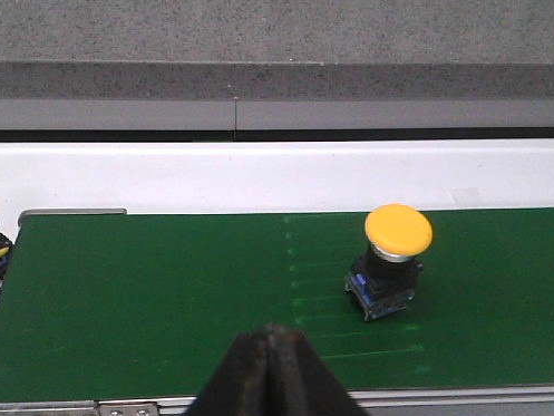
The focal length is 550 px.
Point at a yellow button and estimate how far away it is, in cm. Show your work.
Pixel: (395, 228)
Endpoints: (366, 230), (431, 230)
Size in pixels = 431 - 366 = 65 px
Physical size ≈ 3.8 cm
Depth = focal length * physical size / size in pixels = 550 * 3.8 / 65 = 32.2 cm
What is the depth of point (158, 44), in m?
0.514
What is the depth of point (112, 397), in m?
0.320
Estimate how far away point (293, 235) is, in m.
0.407
